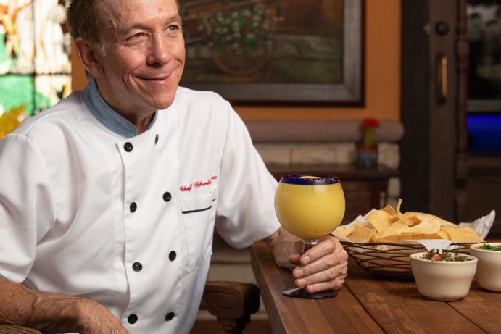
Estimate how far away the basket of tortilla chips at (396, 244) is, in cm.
159.8
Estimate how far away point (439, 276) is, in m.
1.384
